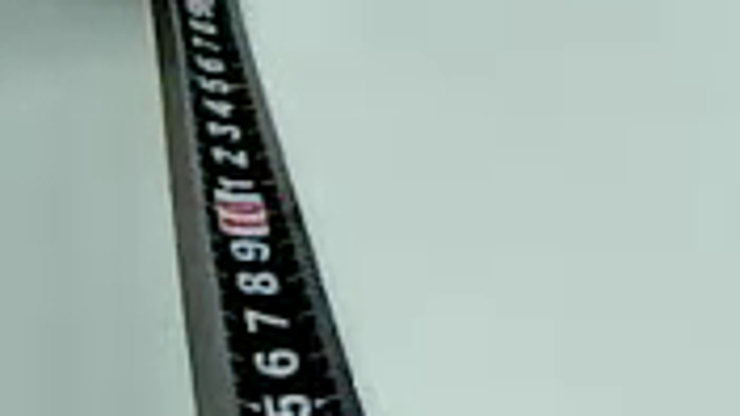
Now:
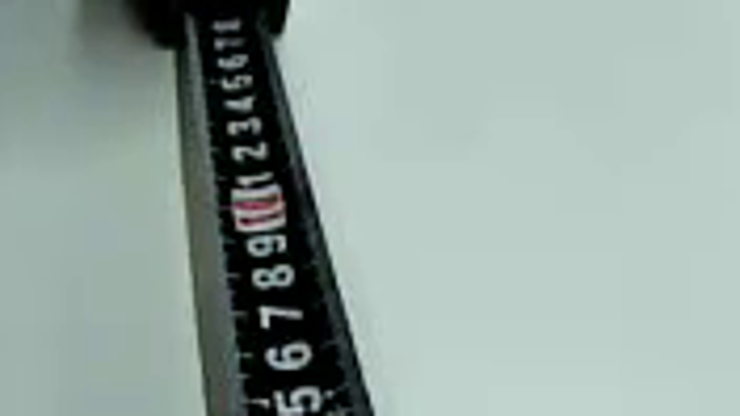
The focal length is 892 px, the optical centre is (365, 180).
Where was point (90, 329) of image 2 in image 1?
[71, 212]
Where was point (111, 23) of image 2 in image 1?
out of view
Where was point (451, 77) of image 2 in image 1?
[395, 8]
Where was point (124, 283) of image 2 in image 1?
[101, 175]
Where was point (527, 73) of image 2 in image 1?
[463, 5]
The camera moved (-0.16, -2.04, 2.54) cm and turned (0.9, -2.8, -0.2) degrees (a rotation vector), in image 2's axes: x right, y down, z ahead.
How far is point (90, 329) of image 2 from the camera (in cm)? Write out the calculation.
Same point in image 1: (71, 212)
Lens distortion: too large to triangulate
Depth by eye ≈ 17.6 cm
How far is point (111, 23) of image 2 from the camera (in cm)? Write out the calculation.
Same point in image 1: out of view, so can't triangulate
Depth by eye ≈ 27.1 cm
